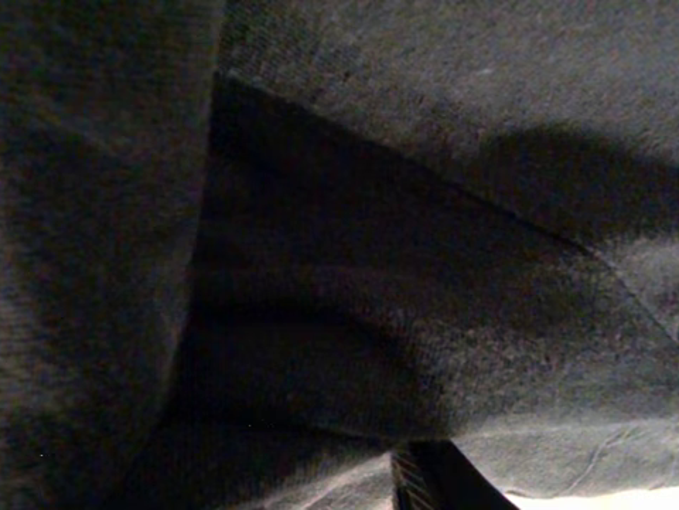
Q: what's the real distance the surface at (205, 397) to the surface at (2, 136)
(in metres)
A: roughly 0.045 m
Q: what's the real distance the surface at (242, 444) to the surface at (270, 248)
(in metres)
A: roughly 0.032 m
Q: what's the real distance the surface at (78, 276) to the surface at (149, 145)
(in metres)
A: roughly 0.018 m
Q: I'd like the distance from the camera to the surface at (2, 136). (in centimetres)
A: roughly 4.9 cm
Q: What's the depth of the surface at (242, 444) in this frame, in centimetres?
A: roughly 7.3 cm
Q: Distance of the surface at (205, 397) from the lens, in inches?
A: roughly 2.8 in
